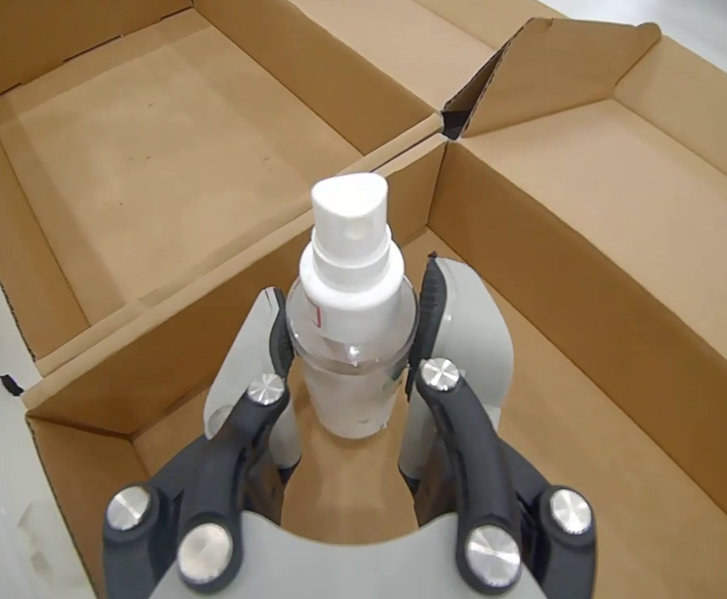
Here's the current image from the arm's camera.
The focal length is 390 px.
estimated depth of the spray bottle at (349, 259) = 8.4 cm
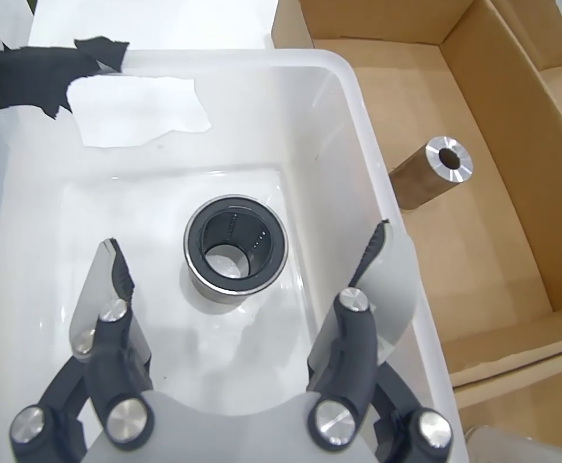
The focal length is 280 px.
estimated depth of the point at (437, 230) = 24.7 cm
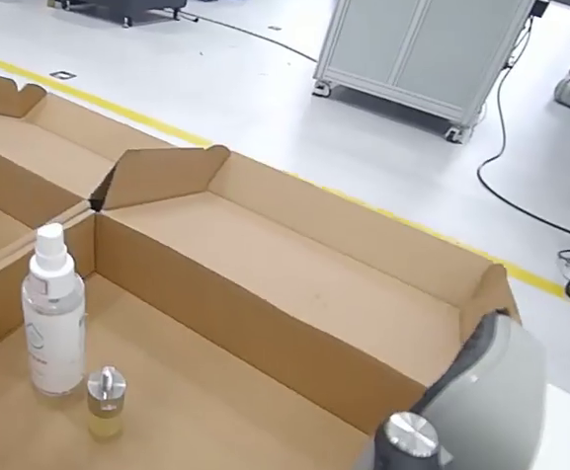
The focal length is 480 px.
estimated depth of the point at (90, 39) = 299.1 cm
